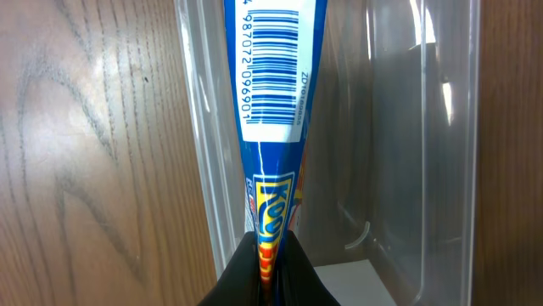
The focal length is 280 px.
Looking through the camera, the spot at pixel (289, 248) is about 0.077 m away.
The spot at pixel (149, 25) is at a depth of 0.209 m.
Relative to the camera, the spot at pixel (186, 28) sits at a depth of 0.210 m.
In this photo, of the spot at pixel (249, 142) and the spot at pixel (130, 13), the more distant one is the spot at pixel (130, 13).
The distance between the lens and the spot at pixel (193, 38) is 0.212 m.
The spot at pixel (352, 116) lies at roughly 0.228 m from the camera.
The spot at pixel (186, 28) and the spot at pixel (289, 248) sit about 0.193 m from each other.
